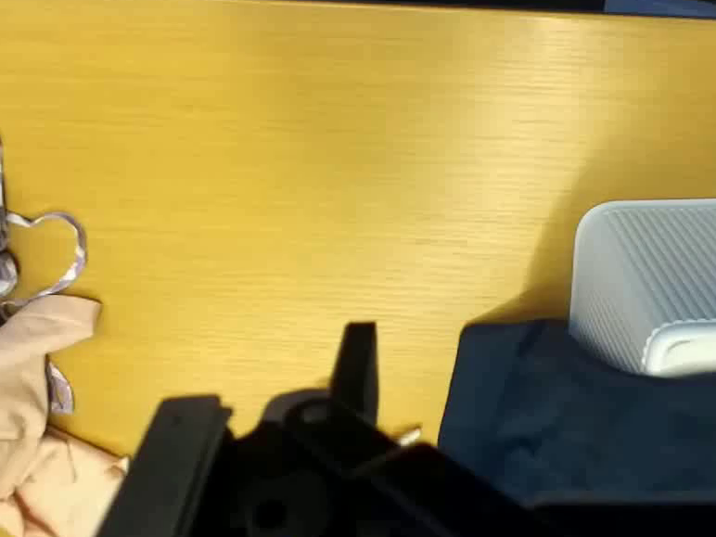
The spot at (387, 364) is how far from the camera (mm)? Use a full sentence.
The spot at (387, 364) has a depth from the camera of 540 mm.

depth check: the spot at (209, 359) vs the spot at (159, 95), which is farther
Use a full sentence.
Comparing the spot at (209, 359) with the spot at (159, 95), the object at greater depth is the spot at (209, 359).

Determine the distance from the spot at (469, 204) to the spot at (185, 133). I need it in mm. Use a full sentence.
A string stretched from the spot at (469, 204) to the spot at (185, 133) would measure 201 mm.

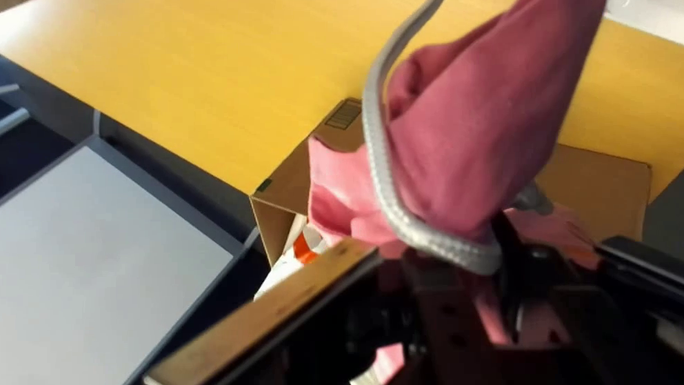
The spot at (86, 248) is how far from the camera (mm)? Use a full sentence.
The spot at (86, 248) has a depth from the camera of 2838 mm.

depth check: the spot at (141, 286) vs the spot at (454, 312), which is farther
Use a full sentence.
Comparing the spot at (141, 286) with the spot at (454, 312), the object at greater depth is the spot at (141, 286).

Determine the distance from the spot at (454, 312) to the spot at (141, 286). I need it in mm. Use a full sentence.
A string stretched from the spot at (454, 312) to the spot at (141, 286) would measure 2964 mm.

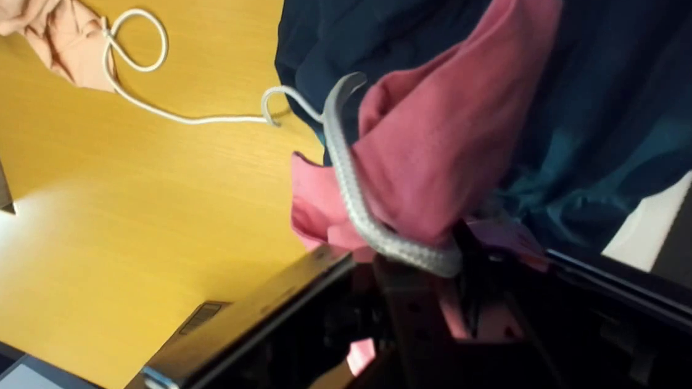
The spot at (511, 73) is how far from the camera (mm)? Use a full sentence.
The spot at (511, 73) has a depth from the camera of 130 mm.

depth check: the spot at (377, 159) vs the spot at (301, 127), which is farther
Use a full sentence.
Comparing the spot at (377, 159) with the spot at (301, 127), the object at greater depth is the spot at (301, 127).

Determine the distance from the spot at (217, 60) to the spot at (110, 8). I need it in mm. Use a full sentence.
A string stretched from the spot at (217, 60) to the spot at (110, 8) would measure 165 mm.

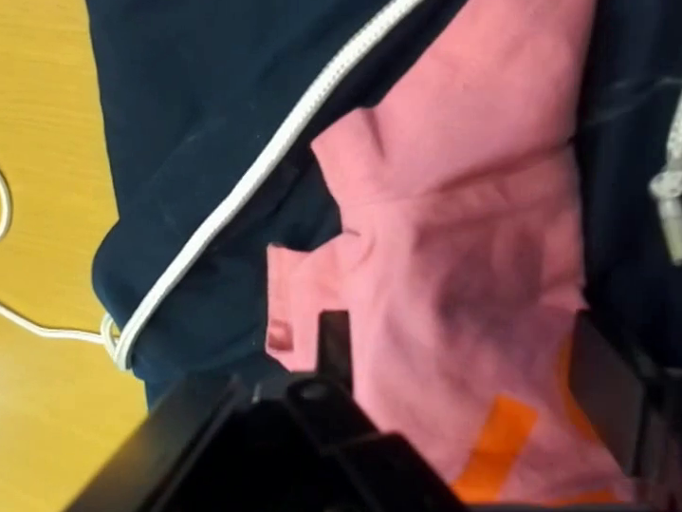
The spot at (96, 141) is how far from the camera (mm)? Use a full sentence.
The spot at (96, 141) has a depth from the camera of 521 mm.

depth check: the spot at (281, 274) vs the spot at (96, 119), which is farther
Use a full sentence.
Comparing the spot at (281, 274) with the spot at (96, 119), the object at greater depth is the spot at (96, 119).

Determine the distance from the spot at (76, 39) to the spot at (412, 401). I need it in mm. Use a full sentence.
A string stretched from the spot at (76, 39) to the spot at (412, 401) would measure 424 mm.

